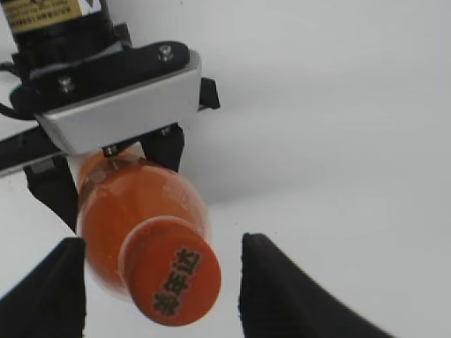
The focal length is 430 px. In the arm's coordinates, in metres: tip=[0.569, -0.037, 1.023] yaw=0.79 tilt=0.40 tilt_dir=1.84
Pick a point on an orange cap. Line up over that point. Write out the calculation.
Orange cap: pixel (171, 273)
Spot straight below the gripper: (166, 267)
Offset right in the picture: about 0.001 m
Offset up in the picture: about -0.001 m
Picture right, in the arm's axes = (cos(yaw), sin(yaw)) = (cos(0.79), sin(0.79)) = (0.704, 0.710)
Picture up, in the arm's axes = (-sin(yaw), cos(yaw)) = (-0.710, 0.704)
Move = offset right * picture right + offset up * picture up = 0.001 * (0.704, 0.710) + (-0.001) * (-0.710, 0.704) = (0.001, 0.000) m
New position = tip + move = (0.569, -0.037) + (0.001, 0.000) = (0.570, -0.037) m
Length of the move = sqrt(0.001^2 + 0.000^2) = 0.001 m
Lined up before the move (within 0.02 m)? 0.001 < 0.02, so yes
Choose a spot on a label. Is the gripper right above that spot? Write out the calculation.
Label: pixel (69, 3)
Spot straight below the gripper: (166, 267)
Offset right in the picture: about -0.023 m
Offset up in the picture: about 0.101 m
Picture right, in the arm's axes = (cos(yaw), sin(yaw)) = (cos(0.79), sin(0.79)) = (0.704, 0.710)
Picture up, in the arm's axes = (-sin(yaw), cos(yaw)) = (-0.710, 0.704)
Move = offset right * picture right + offset up * picture up = -0.023 * (0.704, 0.710) + 0.101 * (-0.710, 0.704) = (-0.088, 0.055) m
New position = tip + move = (0.569, -0.037) + (-0.088, 0.055) = (0.481, 0.018) m
Length of the move = sqrt((-0.088)^2 + 0.055^2) = 0.104 m
Lined up (within 0.02 m)? 0.104 >= 0.02, so no
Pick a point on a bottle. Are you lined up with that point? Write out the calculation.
Bottle: pixel (134, 195)
Spot straight below the gripper: (166, 267)
Offset right in the picture: about -0.001 m
Offset up in the picture: about 0.014 m
Picture right, in the arm's axes = (cos(yaw), sin(yaw)) = (cos(0.79), sin(0.79)) = (0.704, 0.710)
Picture up, in the arm's axes = (-sin(yaw), cos(yaw)) = (-0.710, 0.704)
Move = offset right * picture right + offset up * picture up = -0.001 * (0.704, 0.710) + 0.014 * (-0.710, 0.704) = (-0.011, 0.009) m
New position = tip + move = (0.569, -0.037) + (-0.011, 0.009) = (0.558, -0.028) m
Length of the move = sqrt((-0.011)^2 + 0.009^2) = 0.014 m
Lined up (within 0.02 m)? 0.014 < 0.02, so yes
